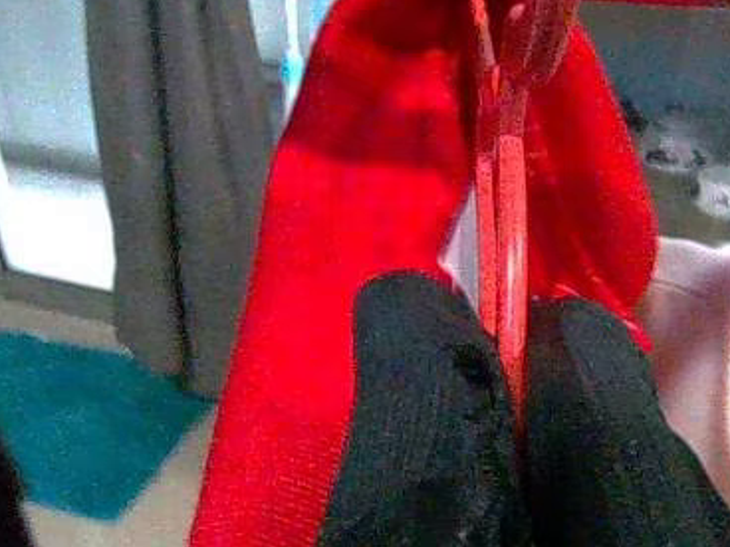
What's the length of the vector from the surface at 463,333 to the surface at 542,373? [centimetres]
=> Around 1.1 centimeters, point to point.
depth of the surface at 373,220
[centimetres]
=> Looks like 15.3 centimeters.
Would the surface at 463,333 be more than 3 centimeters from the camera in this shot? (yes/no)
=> yes
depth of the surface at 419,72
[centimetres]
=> I'd estimate 16.1 centimeters.
